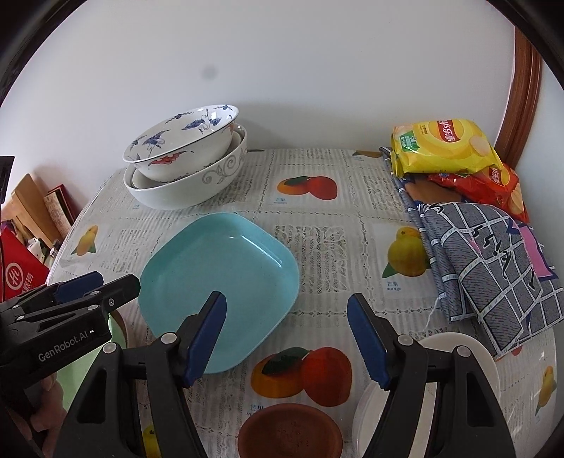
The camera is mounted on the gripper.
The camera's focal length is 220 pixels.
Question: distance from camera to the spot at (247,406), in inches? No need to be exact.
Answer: 5 in

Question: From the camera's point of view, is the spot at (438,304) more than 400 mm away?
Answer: no

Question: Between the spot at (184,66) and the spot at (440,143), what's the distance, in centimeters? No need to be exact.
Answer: 44 cm

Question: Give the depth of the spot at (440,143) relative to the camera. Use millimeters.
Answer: 236 mm

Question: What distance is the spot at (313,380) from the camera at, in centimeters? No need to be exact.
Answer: 15 cm

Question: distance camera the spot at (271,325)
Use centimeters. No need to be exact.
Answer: 17 cm

